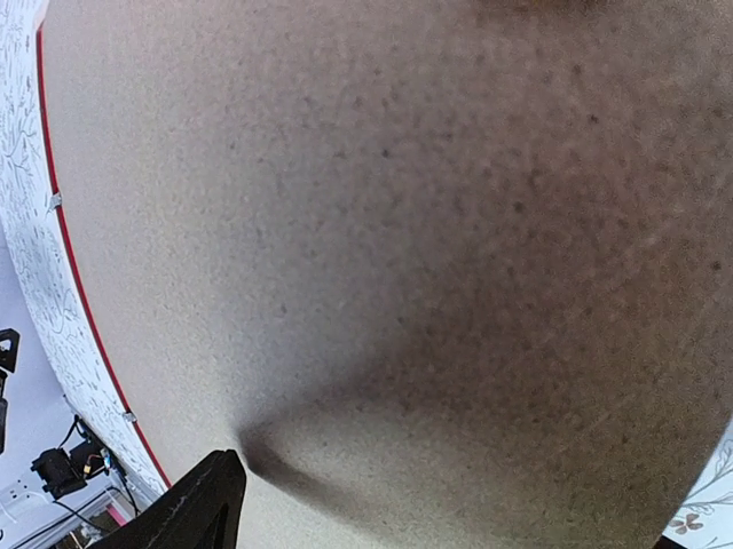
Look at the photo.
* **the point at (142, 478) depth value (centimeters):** 46
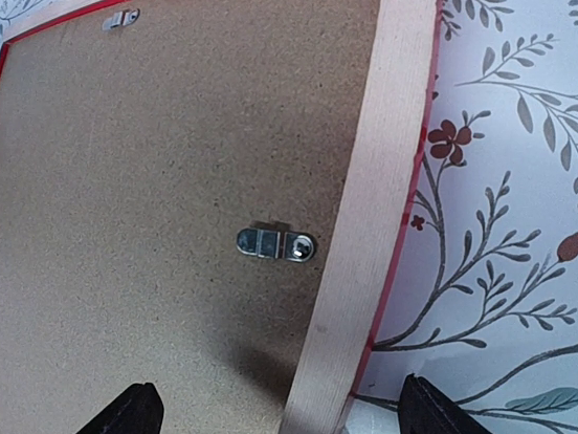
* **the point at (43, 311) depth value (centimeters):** 16
